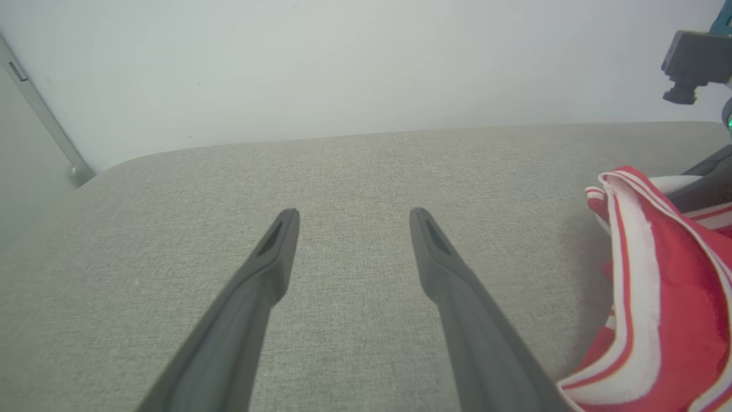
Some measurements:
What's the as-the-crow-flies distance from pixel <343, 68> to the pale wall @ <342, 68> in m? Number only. 0.001
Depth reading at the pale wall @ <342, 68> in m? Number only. 0.532
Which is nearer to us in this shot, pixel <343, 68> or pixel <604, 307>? pixel <604, 307>
